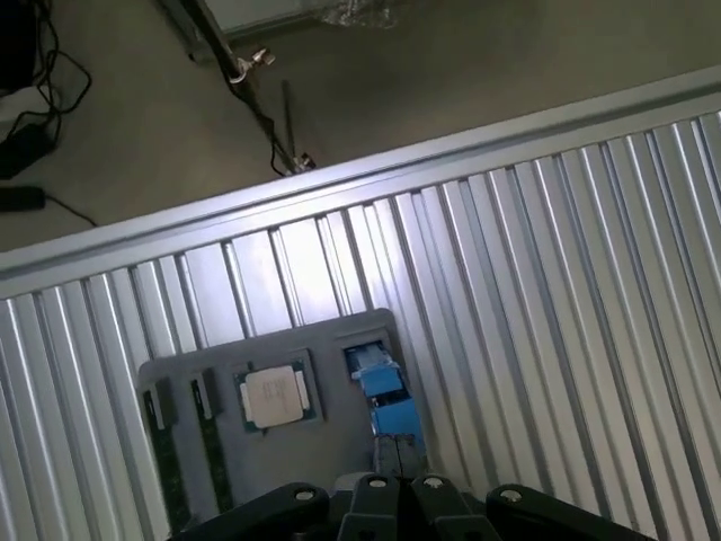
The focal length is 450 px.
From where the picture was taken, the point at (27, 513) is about 34.8 centimetres away.
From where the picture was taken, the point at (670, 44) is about 123.3 centimetres away.
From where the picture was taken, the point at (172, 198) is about 119.9 centimetres away.
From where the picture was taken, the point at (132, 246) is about 35.7 centimetres away.
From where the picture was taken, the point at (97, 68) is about 122.1 centimetres away.
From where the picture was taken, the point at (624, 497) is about 35.0 centimetres away.
